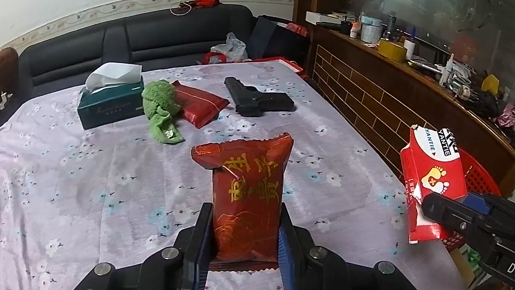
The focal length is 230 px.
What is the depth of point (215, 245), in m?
0.095
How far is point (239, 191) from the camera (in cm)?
9.5
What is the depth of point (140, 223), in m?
0.237
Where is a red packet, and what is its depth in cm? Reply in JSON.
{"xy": [432, 165], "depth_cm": 13.2}
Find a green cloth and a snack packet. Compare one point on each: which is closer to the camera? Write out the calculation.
Green cloth: at (160, 104), depth ≈ 36.9 cm
Snack packet: at (248, 170), depth ≈ 9.7 cm
Comparison: 9.7 < 36.9
Answer: snack packet
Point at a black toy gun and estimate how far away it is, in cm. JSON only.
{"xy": [250, 101], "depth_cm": 42.6}
